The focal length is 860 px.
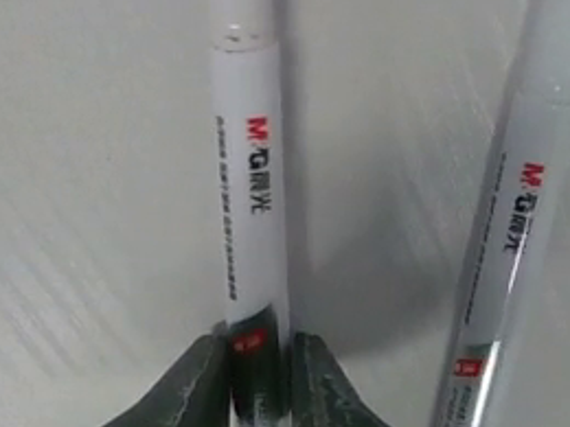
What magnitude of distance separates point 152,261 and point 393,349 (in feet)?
0.145

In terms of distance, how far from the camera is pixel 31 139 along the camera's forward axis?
13.0 centimetres

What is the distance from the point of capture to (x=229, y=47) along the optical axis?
122 mm

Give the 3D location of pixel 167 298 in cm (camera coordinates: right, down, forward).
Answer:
(-1.9, 1.4, 14.2)

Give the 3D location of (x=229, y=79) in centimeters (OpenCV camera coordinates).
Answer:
(-0.8, -1.9, 12.3)

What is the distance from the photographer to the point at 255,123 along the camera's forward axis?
4.95 inches

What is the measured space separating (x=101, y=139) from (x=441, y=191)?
0.175 feet

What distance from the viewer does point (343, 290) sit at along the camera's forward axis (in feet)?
0.470

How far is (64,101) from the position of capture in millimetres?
128

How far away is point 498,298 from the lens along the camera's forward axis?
0.145 m

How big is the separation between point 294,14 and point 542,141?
43 millimetres

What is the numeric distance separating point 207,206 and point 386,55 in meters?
0.036

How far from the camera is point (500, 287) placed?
144 millimetres

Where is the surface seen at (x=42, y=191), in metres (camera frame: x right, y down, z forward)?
(-0.037, -0.003, 0.134)

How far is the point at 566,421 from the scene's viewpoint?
15.7 cm

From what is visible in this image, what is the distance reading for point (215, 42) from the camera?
122 millimetres

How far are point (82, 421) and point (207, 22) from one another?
0.075m

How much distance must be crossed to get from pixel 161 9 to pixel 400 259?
0.179 ft
